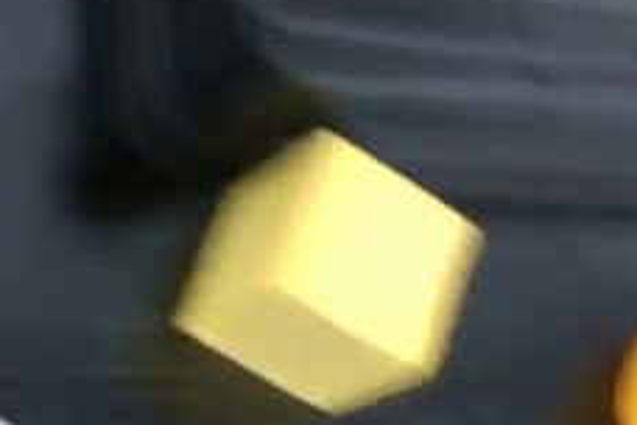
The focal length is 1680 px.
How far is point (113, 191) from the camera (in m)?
0.363
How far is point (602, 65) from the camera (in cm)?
42.2
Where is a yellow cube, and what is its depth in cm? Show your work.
Pixel: (325, 269)
Edge pixels: (271, 383), (396, 172)
Span in pixels = sqrt((396 - 271)^2 + (383 - 172)^2) = 245 px
True span ≈ 5.3 cm
Depth = focal length * true span / span in pixels = 1680 * 5.3 / 245 = 36.3 cm
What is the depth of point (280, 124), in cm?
35.3
